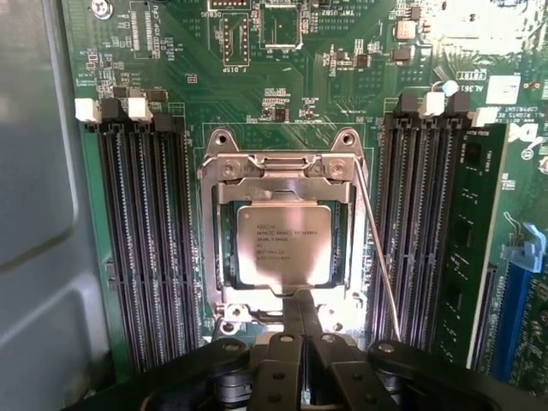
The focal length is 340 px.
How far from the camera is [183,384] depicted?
8.3cm

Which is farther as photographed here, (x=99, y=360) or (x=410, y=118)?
(x=99, y=360)

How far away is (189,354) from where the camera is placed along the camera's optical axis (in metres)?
0.10

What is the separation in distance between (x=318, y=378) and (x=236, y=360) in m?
0.03

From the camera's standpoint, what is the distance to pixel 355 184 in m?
0.15

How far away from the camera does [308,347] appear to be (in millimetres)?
112

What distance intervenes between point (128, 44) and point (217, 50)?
0.123ft

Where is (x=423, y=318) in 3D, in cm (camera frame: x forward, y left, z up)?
(16.8, -7.5, -5.5)

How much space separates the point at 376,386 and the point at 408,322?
103 millimetres

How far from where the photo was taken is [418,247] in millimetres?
159

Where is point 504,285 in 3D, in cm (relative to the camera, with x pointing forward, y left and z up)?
(16.9, -11.7, -3.9)

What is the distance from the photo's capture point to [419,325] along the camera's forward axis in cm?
17.0

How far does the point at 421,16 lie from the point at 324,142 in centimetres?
6.4

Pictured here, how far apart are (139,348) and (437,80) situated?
0.19 m

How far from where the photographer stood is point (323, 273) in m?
0.16

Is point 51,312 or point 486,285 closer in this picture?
point 51,312

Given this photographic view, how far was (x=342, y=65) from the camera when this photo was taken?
0.14m

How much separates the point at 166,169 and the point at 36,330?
0.264 feet

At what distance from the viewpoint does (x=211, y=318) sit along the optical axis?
0.17m

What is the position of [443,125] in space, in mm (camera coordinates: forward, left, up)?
(135, -69, 34)

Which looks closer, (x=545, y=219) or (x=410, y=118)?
(x=410, y=118)
